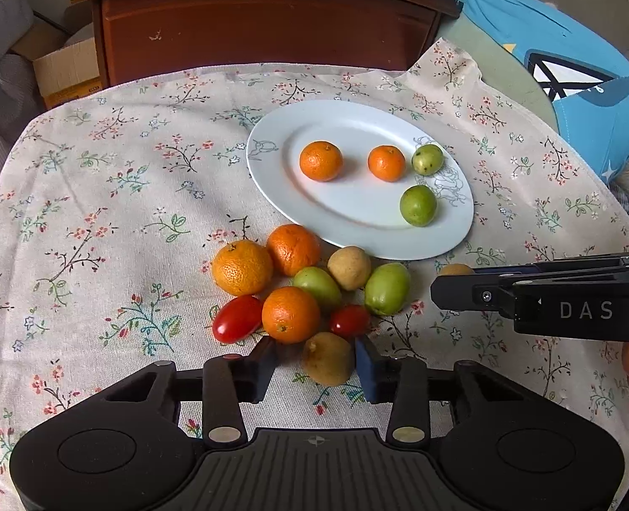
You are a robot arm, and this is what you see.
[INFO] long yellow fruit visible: No.
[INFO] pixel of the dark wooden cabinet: <266, 23>
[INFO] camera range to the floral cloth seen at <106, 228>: 188 millimetres.
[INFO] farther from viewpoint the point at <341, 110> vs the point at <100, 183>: The point at <341, 110>.
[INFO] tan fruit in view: Yes.
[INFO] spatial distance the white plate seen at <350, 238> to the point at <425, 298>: 66 millimetres.
